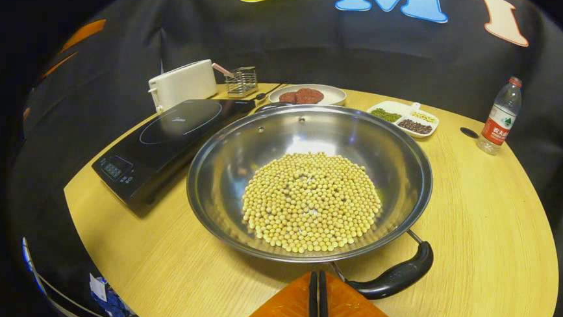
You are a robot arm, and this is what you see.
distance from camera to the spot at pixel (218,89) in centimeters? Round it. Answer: 81 centimeters
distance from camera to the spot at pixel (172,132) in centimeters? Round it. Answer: 38 centimeters
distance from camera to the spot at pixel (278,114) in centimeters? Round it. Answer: 32 centimeters
